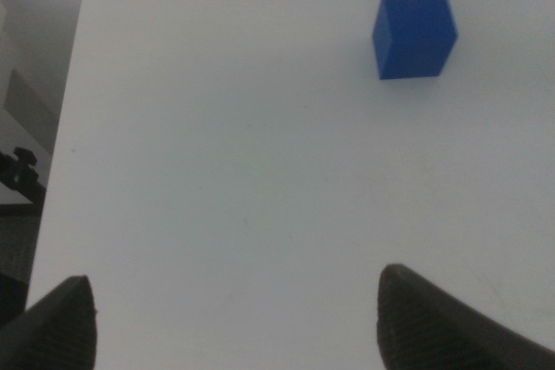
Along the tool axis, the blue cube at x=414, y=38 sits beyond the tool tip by 0.275 m.
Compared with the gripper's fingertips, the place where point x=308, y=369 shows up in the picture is lower.
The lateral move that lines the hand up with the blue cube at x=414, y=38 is 0.142 m to the right.
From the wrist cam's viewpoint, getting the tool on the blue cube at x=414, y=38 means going up.
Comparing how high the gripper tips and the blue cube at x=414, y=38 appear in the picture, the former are lower.
